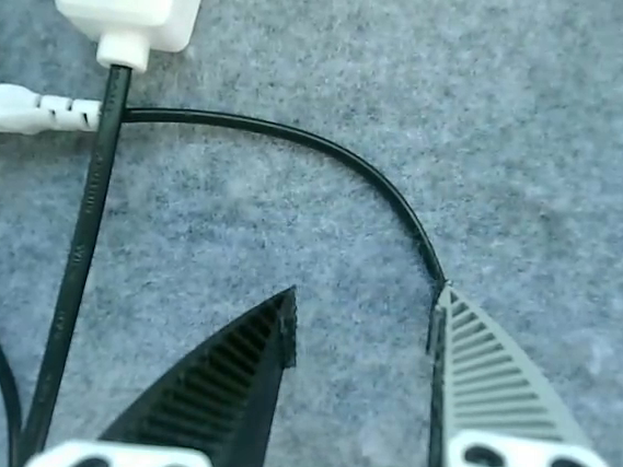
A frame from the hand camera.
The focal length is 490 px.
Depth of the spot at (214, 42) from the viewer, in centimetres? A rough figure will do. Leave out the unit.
13
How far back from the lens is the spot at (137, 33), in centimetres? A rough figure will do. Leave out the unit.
12
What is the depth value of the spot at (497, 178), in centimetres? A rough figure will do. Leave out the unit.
13
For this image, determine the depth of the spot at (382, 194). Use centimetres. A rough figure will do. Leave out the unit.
13
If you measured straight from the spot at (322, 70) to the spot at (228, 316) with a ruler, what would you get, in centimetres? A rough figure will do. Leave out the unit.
7
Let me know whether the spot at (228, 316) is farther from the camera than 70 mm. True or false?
True.
